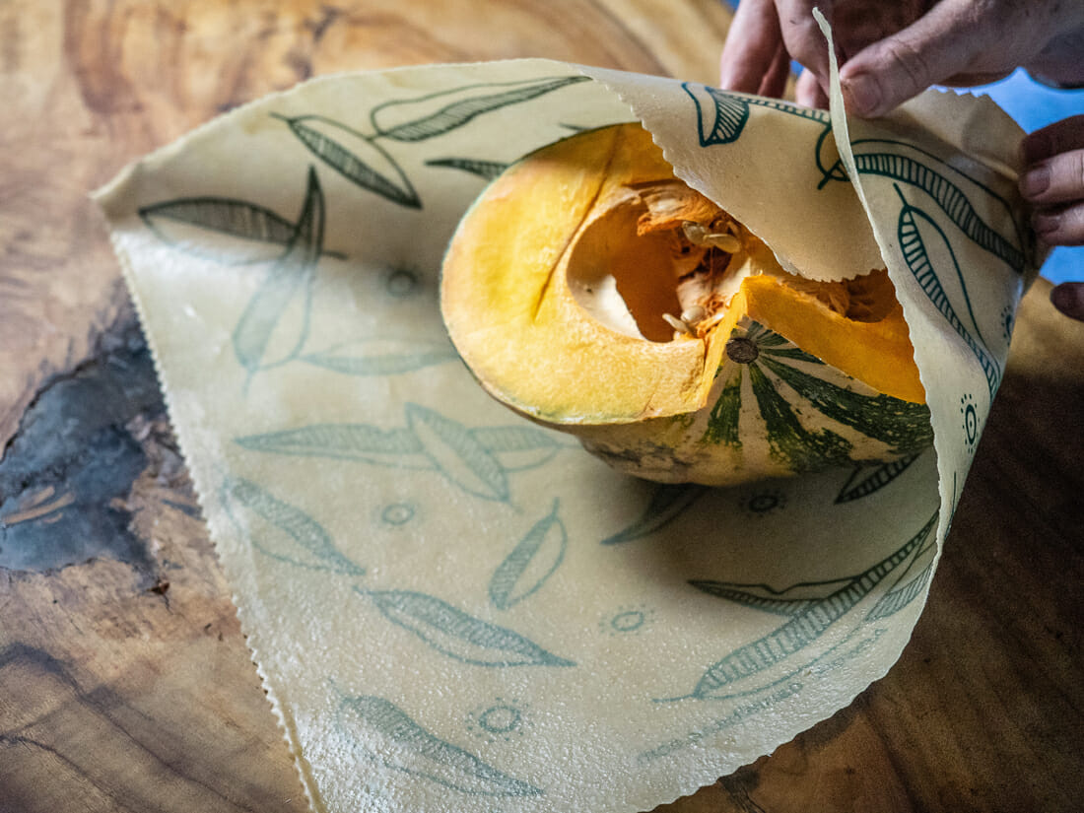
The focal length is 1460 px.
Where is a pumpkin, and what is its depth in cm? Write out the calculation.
Pixel: (670, 324)
Edges: (457, 229), (930, 437)
Apparent size = √((930 − 457)² + (437 − 229)²) = 517 px
Physical size ≈ 16.5 cm
Depth = focal length × physical size ÷ apparent size = 1460 × 16.5 ÷ 517 = 46.6 cm
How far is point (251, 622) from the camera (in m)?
0.479
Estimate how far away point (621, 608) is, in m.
0.489
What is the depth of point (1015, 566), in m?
0.466
